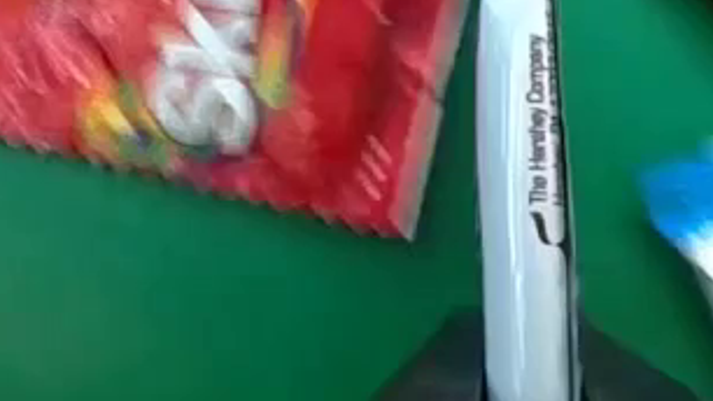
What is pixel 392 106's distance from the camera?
4.40 inches

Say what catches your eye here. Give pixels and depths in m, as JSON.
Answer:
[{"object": "slim white-and-blue wrapped bar", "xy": [527, 234], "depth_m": 0.083}]

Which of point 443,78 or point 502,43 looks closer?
point 502,43

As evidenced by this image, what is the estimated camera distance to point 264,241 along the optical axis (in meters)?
0.112

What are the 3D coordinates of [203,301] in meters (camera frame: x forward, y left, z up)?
(0.110, 0.021, -0.014)

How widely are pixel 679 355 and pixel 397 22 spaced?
0.065 m

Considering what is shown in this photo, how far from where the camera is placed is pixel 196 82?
11.3cm

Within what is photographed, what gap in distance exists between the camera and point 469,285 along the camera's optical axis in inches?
4.34

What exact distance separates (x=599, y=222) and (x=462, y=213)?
0.069 feet

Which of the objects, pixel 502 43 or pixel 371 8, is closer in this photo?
pixel 502 43

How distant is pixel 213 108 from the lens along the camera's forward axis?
4.41 inches

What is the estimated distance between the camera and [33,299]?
0.110 m

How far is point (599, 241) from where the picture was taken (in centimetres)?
11.1

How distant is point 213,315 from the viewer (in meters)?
0.110

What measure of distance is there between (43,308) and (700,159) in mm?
98

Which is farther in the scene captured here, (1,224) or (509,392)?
(1,224)

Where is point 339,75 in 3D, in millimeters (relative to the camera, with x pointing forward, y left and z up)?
(112, 2, 18)
